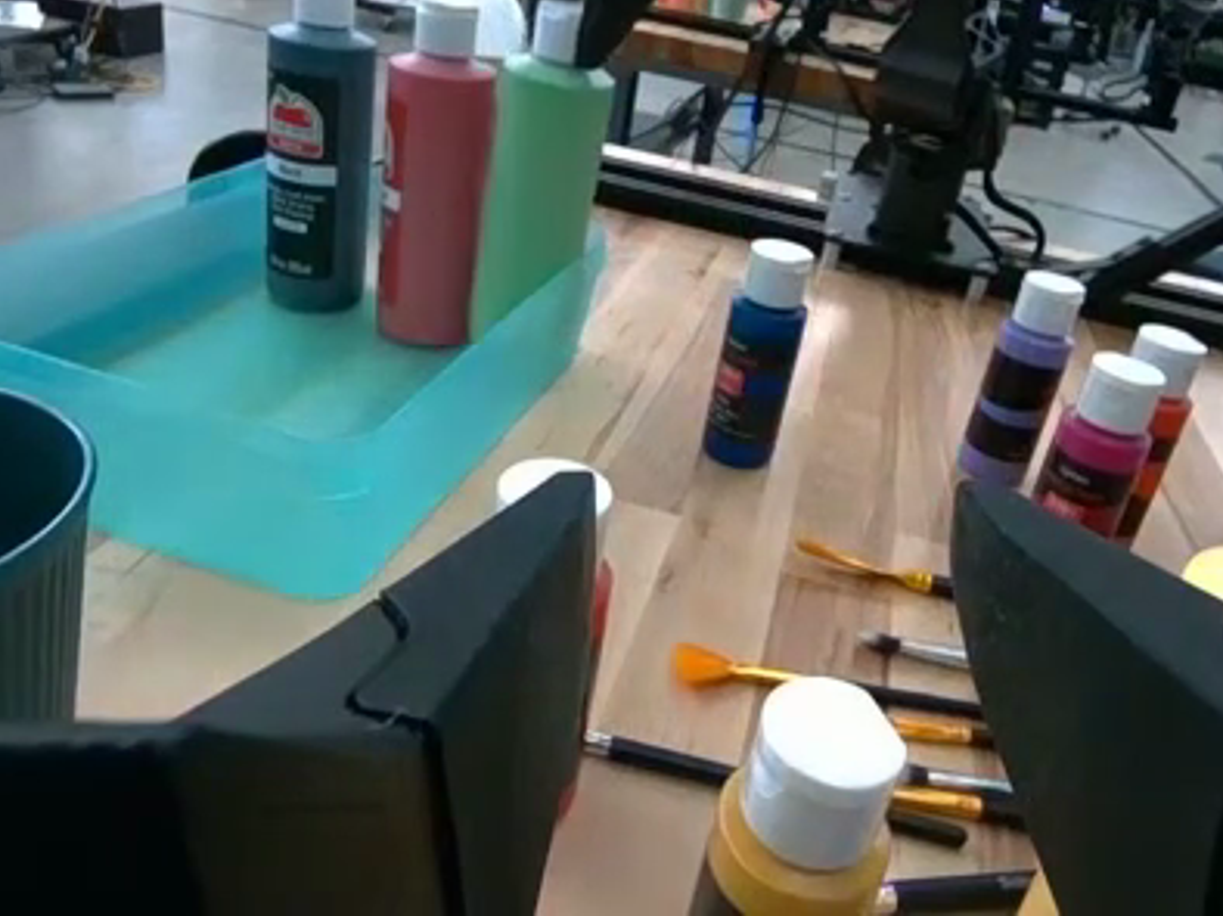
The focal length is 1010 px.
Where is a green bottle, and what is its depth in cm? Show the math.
Location: (554, 97)
Opposite edges: (491, 164), (593, 177)
Apparent size = sqrt((593 - 491)**2 + (177 - 164)**2) = 103 px
True size ~ 4.7 cm
Depth = focal length * true size / apparent size = 1010 * 4.7 / 103 = 46.1 cm
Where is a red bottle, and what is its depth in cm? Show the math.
Location: (439, 79)
Opposite edges: (429, 342), (446, 1)
Apparent size = sqrt((446 - 429)**2 + (342 - 1)**2) = 341 px
True size ~ 16.5 cm
Depth = focal length * true size / apparent size = 1010 * 16.5 / 341 = 48.9 cm
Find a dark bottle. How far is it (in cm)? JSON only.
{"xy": [768, 305], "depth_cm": 43.0}
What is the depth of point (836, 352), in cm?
60.3
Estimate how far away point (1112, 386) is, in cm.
38.1
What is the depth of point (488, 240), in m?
0.49
